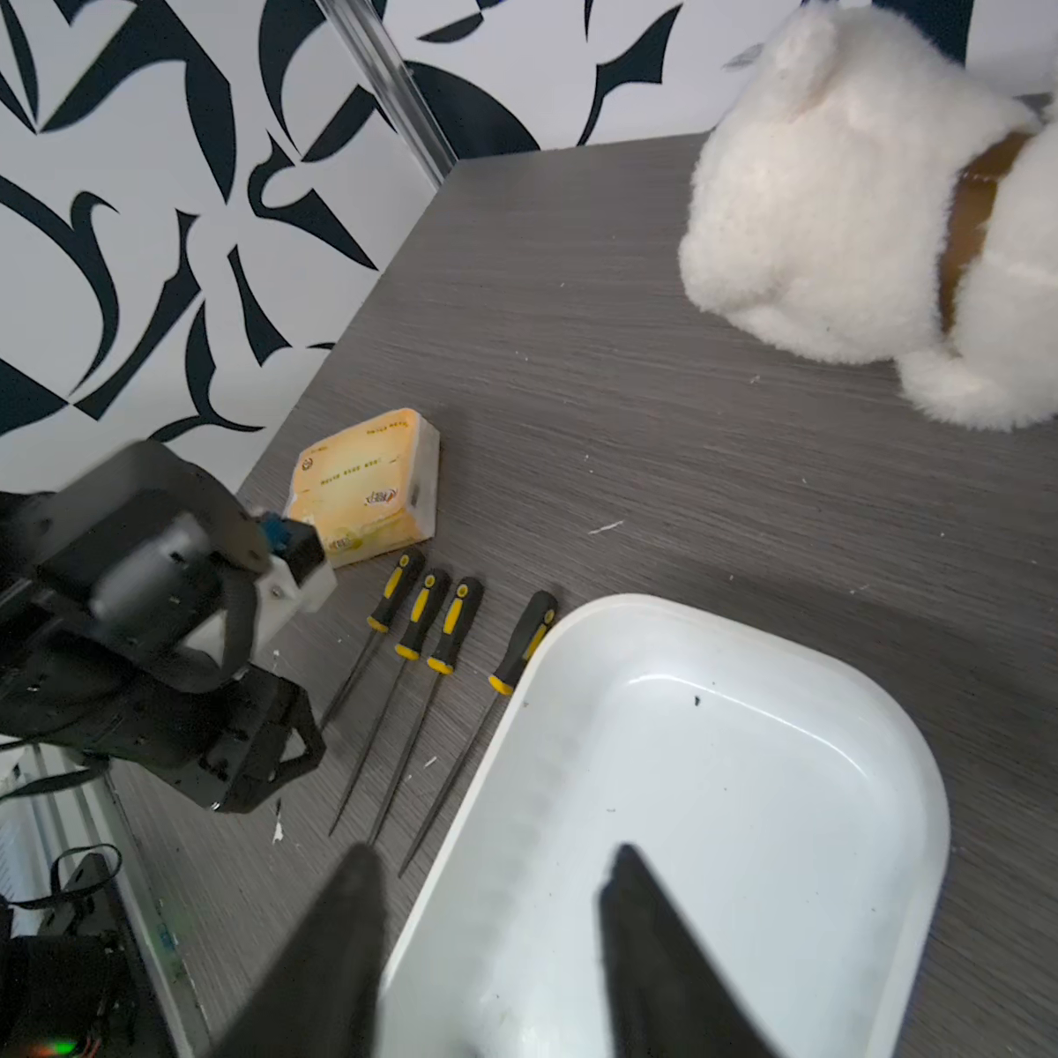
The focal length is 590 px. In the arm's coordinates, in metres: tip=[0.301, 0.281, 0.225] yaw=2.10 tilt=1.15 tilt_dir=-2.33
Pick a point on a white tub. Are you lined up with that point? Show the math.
White tub: at (694, 777)
Spot straight below the gripper: (771, 936)
Error right in the picture: about -0.022 m
Error up in the picture: about 0.060 m
Picture right, in the arm's axes = (cos(yaw), sin(yaw)) = (cos(2.10), sin(2.10)) = (-0.505, 0.863)
Picture up, in the arm's axes = (-sin(yaw), cos(yaw)) = (-0.863, -0.505)
Move = error right * picture right + error up * picture up = -0.022 * (-0.505, 0.863) + 0.060 * (-0.863, -0.505) = (-0.041, -0.049) m
New position = tip + move = (0.301, 0.281) + (-0.041, -0.049) = (0.260, 0.232) m
Distance to move = sqrt((-0.041)^2 + (-0.049)^2) = 0.064 m
Lined up (within 0.02 m)? 0.064 >= 0.02, so no
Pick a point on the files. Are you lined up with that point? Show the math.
Files: at (451, 627)
Spot straight below the gripper: (771, 936)
Error right in the picture: about -0.162 m
Error up in the picture: about 0.163 m
Picture right, in the arm's axes = (cos(yaw), sin(yaw)) = (cos(2.10), sin(2.10)) = (-0.505, 0.863)
Picture up, in the arm's axes = (-sin(yaw), cos(yaw)) = (-0.863, -0.505)
Move = error right * picture right + error up * picture up = -0.162 * (-0.505, 0.863) + 0.163 * (-0.863, -0.505) = (-0.059, -0.222) m
New position = tip + move = (0.301, 0.281) + (-0.059, -0.222) = (0.242, 0.059) m
Distance to move = sqrt((-0.059)^2 + (-0.222)^2) = 0.230 m
Lined up (within 0.02 m)? 0.230 >= 0.02, so no
